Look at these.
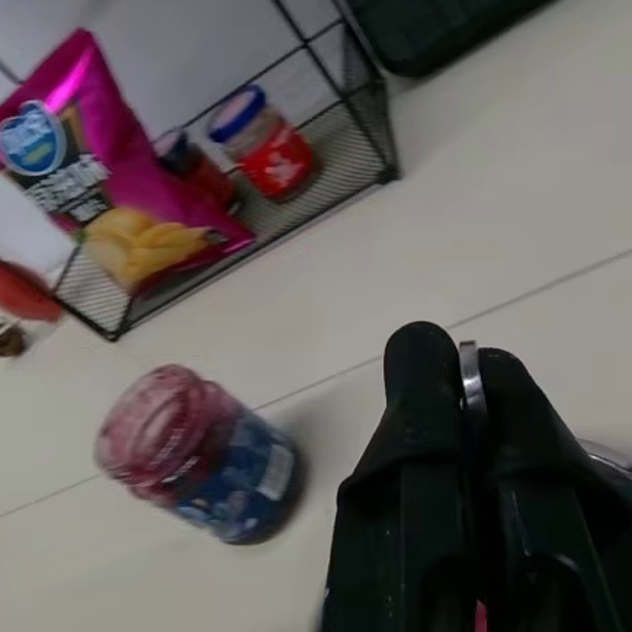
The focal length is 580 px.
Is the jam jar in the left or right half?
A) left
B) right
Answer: A)
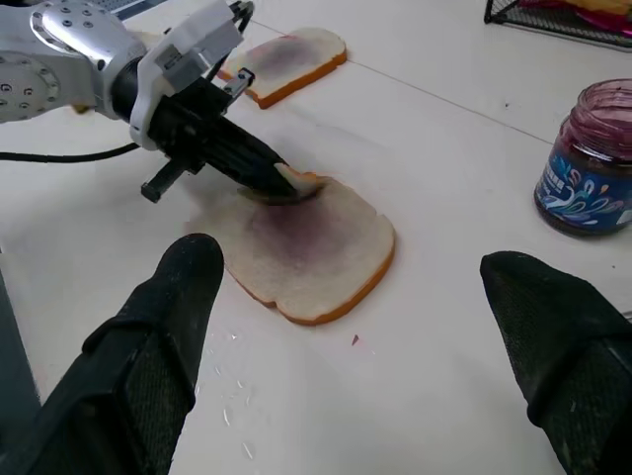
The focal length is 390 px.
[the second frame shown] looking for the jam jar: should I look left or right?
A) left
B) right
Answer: B)
